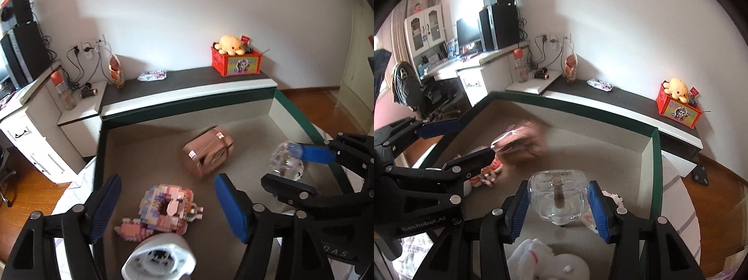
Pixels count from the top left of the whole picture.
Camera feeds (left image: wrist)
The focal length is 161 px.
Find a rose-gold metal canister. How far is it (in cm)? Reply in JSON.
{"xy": [208, 154], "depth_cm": 16.5}
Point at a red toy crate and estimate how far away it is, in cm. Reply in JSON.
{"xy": [236, 62], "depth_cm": 90.7}
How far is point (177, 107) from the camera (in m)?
0.209
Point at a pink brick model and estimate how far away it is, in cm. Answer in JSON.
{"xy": [167, 212], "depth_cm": 13.9}
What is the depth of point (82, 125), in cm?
84.7
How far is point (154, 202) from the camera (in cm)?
14.9
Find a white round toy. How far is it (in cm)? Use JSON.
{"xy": [160, 264], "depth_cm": 10.0}
